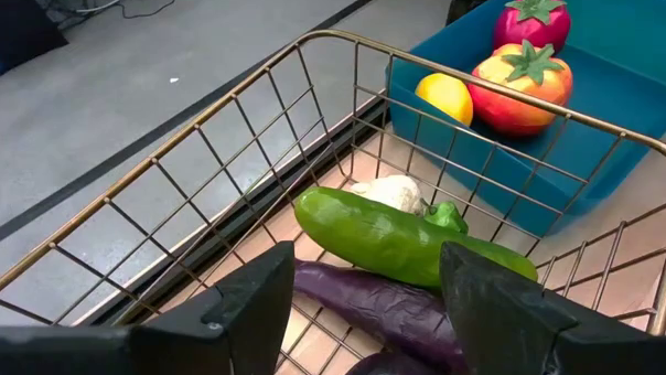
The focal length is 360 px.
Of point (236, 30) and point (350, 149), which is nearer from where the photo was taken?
point (350, 149)

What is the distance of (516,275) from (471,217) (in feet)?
0.713

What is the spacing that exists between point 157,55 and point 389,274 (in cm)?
216.2

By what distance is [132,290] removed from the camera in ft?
0.848

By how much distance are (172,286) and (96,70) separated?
7.135ft

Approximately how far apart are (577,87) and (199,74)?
1.807 m

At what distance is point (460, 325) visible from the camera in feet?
0.298

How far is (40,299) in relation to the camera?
116.3cm

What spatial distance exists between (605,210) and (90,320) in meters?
0.395

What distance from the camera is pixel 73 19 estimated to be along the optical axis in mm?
2278

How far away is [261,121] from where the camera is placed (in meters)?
1.571

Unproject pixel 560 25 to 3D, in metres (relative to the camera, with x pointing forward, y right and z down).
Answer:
(0.335, 0.216, -0.153)

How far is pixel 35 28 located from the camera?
82.09 inches

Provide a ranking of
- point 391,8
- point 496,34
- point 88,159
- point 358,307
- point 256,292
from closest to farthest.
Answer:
1. point 256,292
2. point 358,307
3. point 496,34
4. point 88,159
5. point 391,8

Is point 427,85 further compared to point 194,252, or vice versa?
point 427,85

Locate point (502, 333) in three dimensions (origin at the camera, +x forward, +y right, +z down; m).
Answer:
(0.072, 0.035, 0.030)

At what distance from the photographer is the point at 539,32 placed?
33.4cm

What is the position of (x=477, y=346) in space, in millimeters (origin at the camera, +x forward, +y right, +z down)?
(82, 34, 37)

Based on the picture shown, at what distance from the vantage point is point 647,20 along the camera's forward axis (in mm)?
332

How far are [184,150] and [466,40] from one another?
1.383 meters

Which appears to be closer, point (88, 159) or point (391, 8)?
point (88, 159)

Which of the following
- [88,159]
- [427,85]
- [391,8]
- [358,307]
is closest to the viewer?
[358,307]

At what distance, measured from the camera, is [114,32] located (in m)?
2.169
